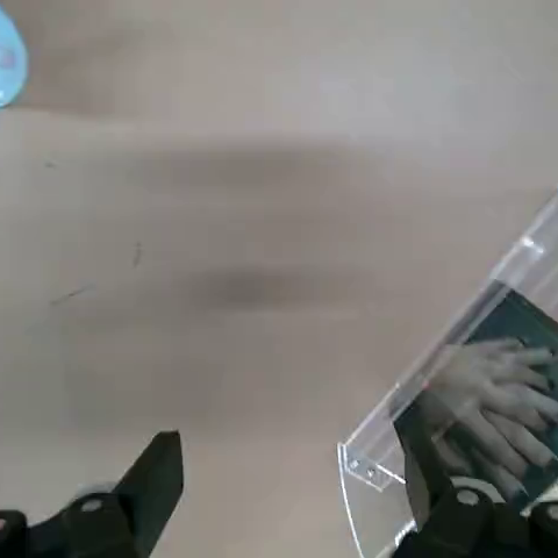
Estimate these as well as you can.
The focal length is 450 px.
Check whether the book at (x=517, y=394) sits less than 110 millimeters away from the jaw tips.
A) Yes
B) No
B)
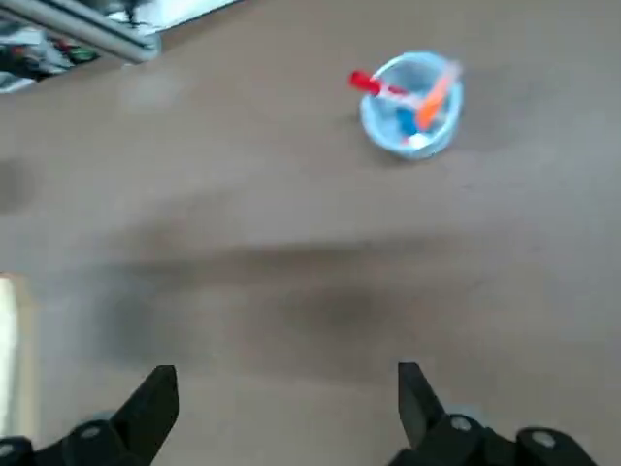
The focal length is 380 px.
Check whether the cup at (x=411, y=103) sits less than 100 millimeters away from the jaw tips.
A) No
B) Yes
A)
